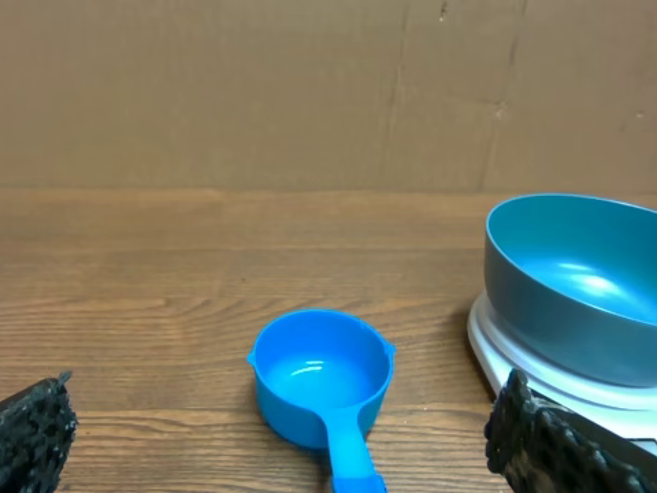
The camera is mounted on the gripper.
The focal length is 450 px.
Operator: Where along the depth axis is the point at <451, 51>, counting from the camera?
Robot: 55.7 centimeters.
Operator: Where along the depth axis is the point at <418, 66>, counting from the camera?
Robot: 56.0 centimeters.
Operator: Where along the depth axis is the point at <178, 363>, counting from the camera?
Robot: 32.1 centimeters.
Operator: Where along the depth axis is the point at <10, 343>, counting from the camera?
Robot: 32.2 centimeters.
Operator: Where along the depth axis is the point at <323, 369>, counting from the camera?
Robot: 31.7 centimeters.
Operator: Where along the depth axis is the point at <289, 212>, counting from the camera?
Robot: 55.2 centimeters.
